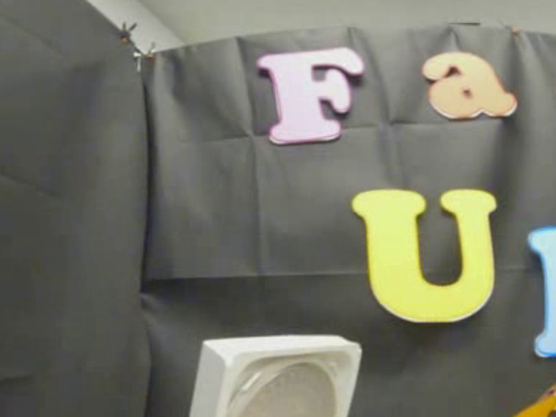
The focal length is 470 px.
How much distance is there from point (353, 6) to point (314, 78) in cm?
182.4

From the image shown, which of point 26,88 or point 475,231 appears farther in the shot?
point 475,231

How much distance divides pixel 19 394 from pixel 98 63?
998 millimetres

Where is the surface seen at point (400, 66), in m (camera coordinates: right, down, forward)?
(0.382, -0.453, 1.225)

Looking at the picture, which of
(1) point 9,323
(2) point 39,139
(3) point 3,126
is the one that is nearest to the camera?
(1) point 9,323

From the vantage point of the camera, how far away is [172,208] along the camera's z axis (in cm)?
118.4

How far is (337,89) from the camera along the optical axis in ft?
4.081

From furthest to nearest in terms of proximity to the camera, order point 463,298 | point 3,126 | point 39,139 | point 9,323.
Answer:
point 463,298
point 39,139
point 3,126
point 9,323

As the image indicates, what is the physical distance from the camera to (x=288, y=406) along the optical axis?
0.492 meters

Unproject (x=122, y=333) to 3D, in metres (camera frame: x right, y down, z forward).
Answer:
(-0.357, 0.331, 0.987)

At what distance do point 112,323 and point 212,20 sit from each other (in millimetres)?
2652

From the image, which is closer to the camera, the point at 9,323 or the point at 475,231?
the point at 9,323

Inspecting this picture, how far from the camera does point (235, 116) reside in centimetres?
126.7

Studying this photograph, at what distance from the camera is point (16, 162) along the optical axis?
765 mm

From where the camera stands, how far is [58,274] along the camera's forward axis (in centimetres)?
81.6

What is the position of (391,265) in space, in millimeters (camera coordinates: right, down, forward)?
(263, 130, 1015)

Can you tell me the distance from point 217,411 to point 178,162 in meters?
0.943

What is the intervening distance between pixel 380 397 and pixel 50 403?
27.38 inches

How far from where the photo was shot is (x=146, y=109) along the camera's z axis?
53.25 inches

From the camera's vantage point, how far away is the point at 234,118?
4.154 ft

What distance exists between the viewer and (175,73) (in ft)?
4.533

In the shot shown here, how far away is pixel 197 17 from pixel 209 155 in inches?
84.33

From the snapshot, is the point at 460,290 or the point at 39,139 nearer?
the point at 39,139
